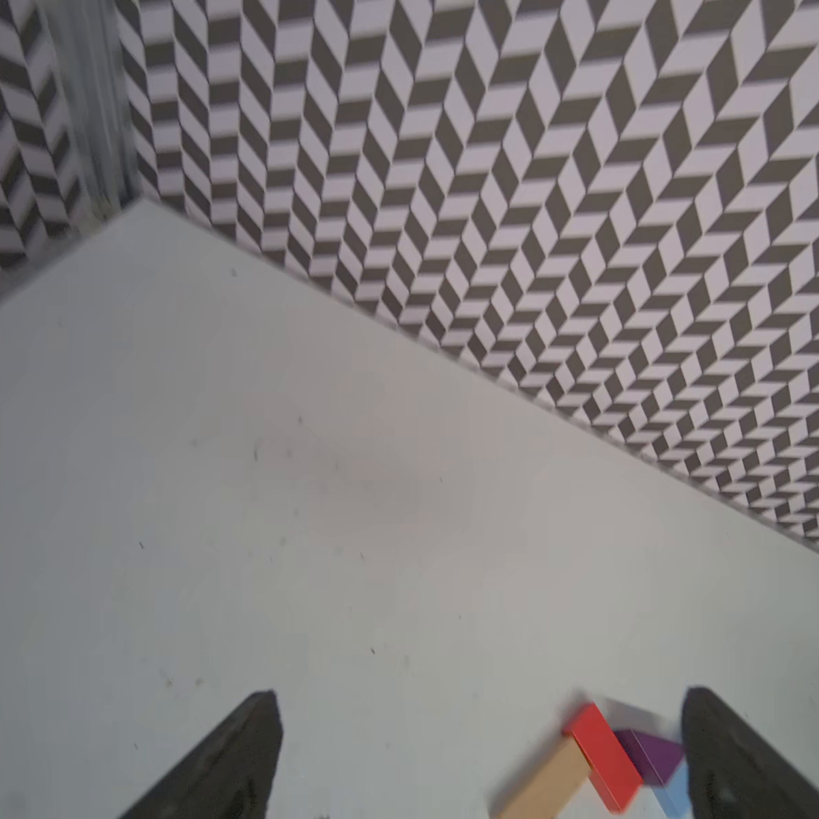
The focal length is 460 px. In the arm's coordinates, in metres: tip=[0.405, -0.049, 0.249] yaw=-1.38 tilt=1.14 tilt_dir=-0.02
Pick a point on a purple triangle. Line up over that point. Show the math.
Purple triangle: pixel (656, 755)
Spot straight below the gripper: (281, 748)
Gap right in the image: about 0.260 m
Gap up in the image: about 0.001 m
Image right, in the arm's axes = (cos(yaw), sin(yaw)) = (cos(-1.38), sin(-1.38)) = (0.190, -0.982)
Image up, in the arm's axes = (-sin(yaw), cos(yaw)) = (0.982, 0.190)
Move = gap right * image right + gap up * image up = 0.260 * (0.190, -0.982) + 0.001 * (0.982, 0.190) = (0.050, -0.255) m
Target = tip + move = (0.405, -0.049) + (0.050, -0.255) = (0.455, -0.304) m
Length of the move = sqrt(0.050^2 + (-0.255)^2) = 0.260 m
Lined up to begin with (within 0.02 m)? 0.260 >= 0.02, so no
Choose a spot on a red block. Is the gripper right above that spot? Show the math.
Red block: pixel (615, 777)
Spot straight below the gripper: (281, 748)
Gap right in the image: about 0.229 m
Gap up in the image: about -0.012 m
Image right, in the arm's axes = (cos(yaw), sin(yaw)) = (cos(-1.38), sin(-1.38)) = (0.190, -0.982)
Image up, in the arm's axes = (-sin(yaw), cos(yaw)) = (0.982, 0.190)
Move = gap right * image right + gap up * image up = 0.229 * (0.190, -0.982) + (-0.012) * (0.982, 0.190) = (0.032, -0.227) m
Target = tip + move = (0.405, -0.049) + (0.032, -0.227) = (0.437, -0.276) m
Length of the move = sqrt(0.032^2 + (-0.227)^2) = 0.229 m
Lined up (within 0.02 m)? 0.229 >= 0.02, so no
